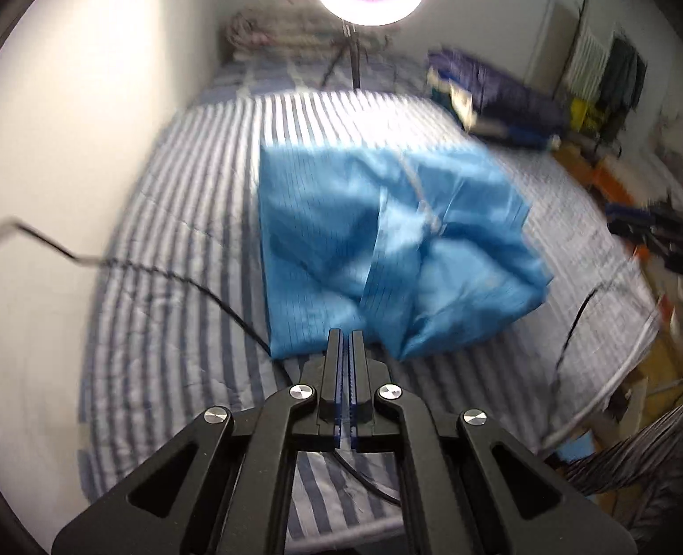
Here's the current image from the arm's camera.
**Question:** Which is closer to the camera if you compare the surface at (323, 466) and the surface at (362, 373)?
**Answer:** surface at (362, 373)

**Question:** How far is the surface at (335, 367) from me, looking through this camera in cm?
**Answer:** 9.2

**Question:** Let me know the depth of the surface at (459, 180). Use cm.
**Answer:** 27.0

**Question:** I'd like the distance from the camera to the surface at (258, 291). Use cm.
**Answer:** 25.6

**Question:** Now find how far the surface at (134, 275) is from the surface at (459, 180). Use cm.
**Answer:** 37.9

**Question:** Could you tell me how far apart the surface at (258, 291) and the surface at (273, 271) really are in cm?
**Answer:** 2.5

